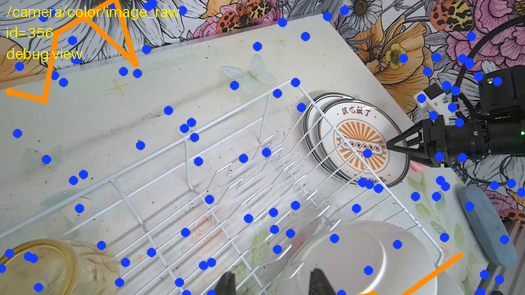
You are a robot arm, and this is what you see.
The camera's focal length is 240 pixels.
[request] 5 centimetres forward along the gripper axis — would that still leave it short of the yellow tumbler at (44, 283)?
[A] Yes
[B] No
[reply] A
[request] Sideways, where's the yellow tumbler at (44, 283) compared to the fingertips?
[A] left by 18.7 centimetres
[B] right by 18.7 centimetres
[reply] A
